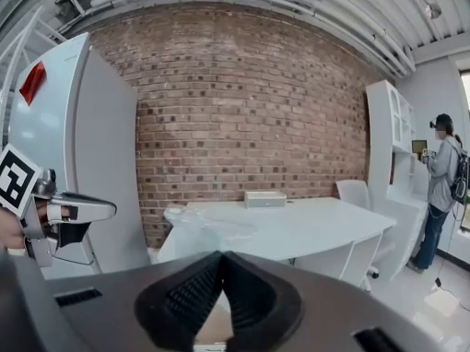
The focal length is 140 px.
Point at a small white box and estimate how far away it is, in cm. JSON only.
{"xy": [265, 198], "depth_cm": 82.1}
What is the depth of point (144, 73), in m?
0.761
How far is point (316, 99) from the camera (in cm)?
95.2
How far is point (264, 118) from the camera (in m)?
0.927
